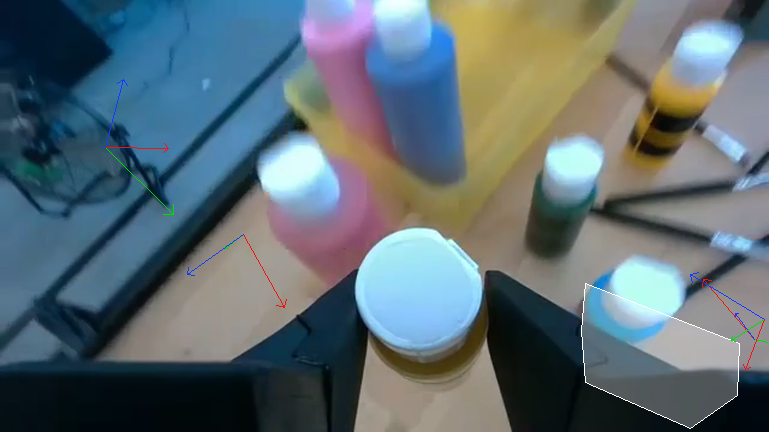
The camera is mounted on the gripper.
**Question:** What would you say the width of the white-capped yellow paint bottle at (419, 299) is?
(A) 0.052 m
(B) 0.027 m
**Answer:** (B)

